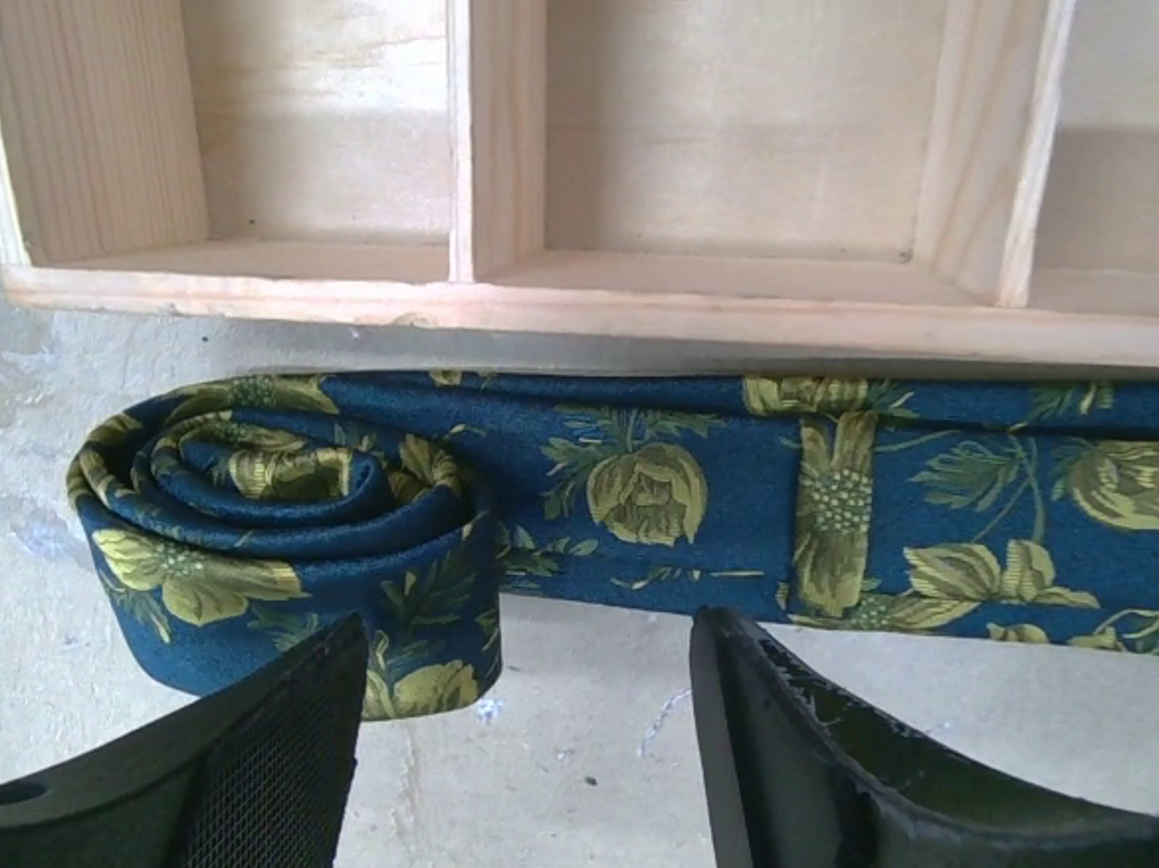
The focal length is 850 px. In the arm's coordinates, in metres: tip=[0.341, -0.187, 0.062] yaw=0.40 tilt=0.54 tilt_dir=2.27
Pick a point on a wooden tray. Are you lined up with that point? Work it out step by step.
Wooden tray: pixel (1039, 181)
Going straight down, the gripper lands at: (580, 549)
Gap right in the image ≈ 0.067 m
Gap up in the image ≈ 0.073 m
Image right, in the arm's axes = (cos(yaw), sin(yaw)) = (cos(0.40), sin(0.40)) = (0.921, 0.389)
Image up, in the arm's axes = (-sin(yaw), cos(yaw)) = (-0.389, 0.921)
Move = gap right × image right + gap up × image up = 0.067 × (0.921, 0.389) + 0.073 × (-0.389, 0.921) = (0.033, 0.093) m
New position = tip + move = (0.341, -0.187) + (0.033, 0.093) = (0.374, -0.094) m
Distance to move = √(0.033² + 0.093²) = 0.099 m
Lined up (within 0.02 m)? 0.099 ≥ 0.02, so no
